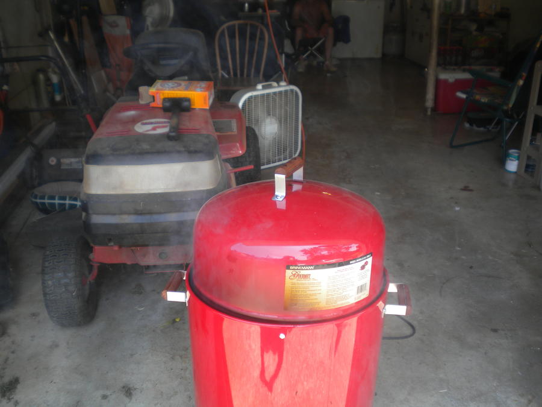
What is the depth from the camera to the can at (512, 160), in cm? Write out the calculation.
Edges: (513, 149), (509, 172)
True size across the line of sight ≈ 15.8 cm
Size in pixels = sqrt((513 - 509)^2 + (172 - 149)^2) = 23 px
Focal length ≈ 550 px
Depth = focal length * true size / size in pixels = 550 * 15.8 / 23 = 377.8 cm
